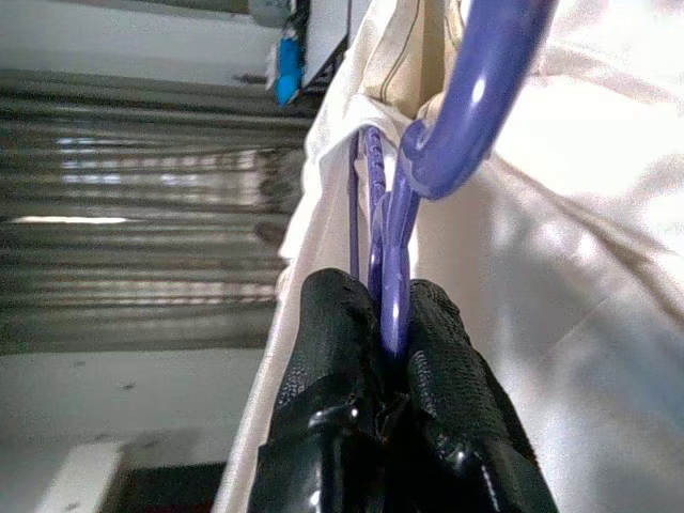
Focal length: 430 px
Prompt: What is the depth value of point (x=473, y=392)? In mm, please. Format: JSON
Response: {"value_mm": 62}

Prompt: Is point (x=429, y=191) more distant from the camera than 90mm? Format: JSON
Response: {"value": false}

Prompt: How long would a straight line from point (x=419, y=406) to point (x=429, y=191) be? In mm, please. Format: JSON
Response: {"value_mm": 31}

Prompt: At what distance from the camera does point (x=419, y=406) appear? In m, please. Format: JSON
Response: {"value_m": 0.061}

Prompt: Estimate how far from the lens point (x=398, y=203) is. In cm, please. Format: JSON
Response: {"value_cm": 6.9}

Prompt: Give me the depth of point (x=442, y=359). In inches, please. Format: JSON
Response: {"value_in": 2.6}

